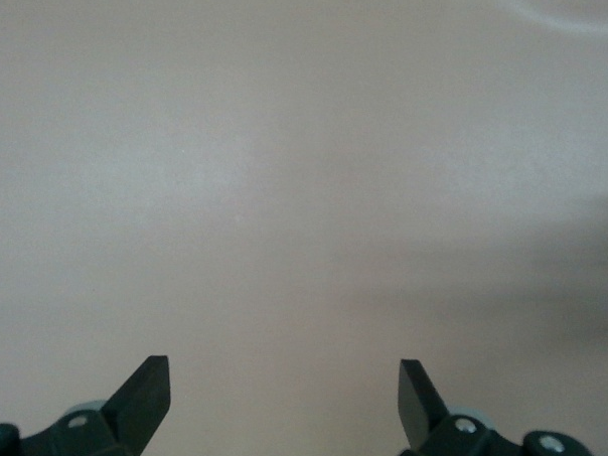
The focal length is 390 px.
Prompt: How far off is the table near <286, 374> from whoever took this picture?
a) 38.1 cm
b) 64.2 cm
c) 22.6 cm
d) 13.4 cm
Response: b

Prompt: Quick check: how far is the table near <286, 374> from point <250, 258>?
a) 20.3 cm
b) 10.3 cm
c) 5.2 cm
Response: a

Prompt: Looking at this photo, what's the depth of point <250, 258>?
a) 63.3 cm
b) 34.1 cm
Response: a

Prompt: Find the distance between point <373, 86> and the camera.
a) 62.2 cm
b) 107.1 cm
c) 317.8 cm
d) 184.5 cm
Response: a

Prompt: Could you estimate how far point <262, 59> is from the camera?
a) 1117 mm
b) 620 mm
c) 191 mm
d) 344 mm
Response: b

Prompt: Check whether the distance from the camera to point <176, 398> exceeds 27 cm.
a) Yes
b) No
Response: a

